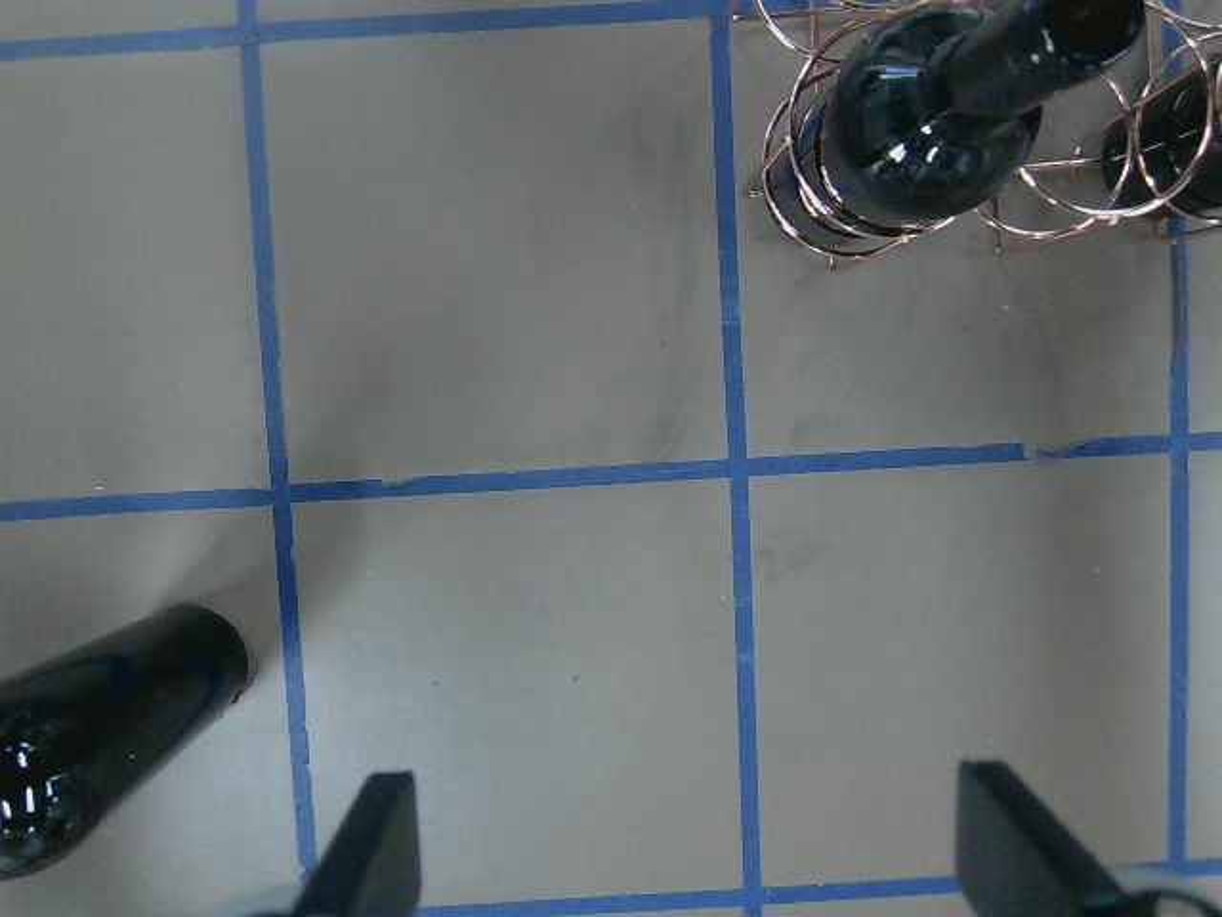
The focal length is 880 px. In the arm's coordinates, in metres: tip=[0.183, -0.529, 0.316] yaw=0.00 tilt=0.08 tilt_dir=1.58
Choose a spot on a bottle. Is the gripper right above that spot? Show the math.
Bottle: at (96, 717)
Spot straight below the gripper: (640, 557)
Offset right in the image ≈ -0.216 m
Offset up in the image ≈ -0.042 m
Image right, in the arm's axes = (cos(yaw), sin(yaw)) = (cos(0.00), sin(0.00)) = (1.000, 0.000)
Image up, in the arm's axes = (-sin(yaw), cos(yaw)) = (0.000, 1.000)
Move = offset right × image right + offset up × image up = -0.216 × (1.000, 0.000) + (-0.042) × (0.000, 1.000) = (-0.216, -0.042) m
New position = tip + move = (0.183, -0.529) + (-0.216, -0.042) = (-0.033, -0.571) m
Distance to move = √((-0.216)² + (-0.042)²) = 0.220 m
Lined up (within 0.02 m)? 0.220 ≥ 0.02, so no
